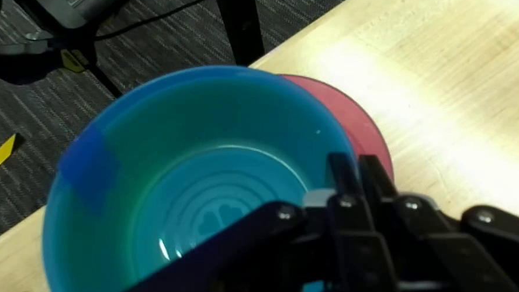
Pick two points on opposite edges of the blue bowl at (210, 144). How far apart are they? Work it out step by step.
True size ≈ 12.4 cm
Edges: (44, 267), (301, 89)
Apparent size = √((301 − 44)² + (267 − 89)²) = 313 px
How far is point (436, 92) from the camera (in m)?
0.283
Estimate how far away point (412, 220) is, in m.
0.118
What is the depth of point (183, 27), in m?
1.467
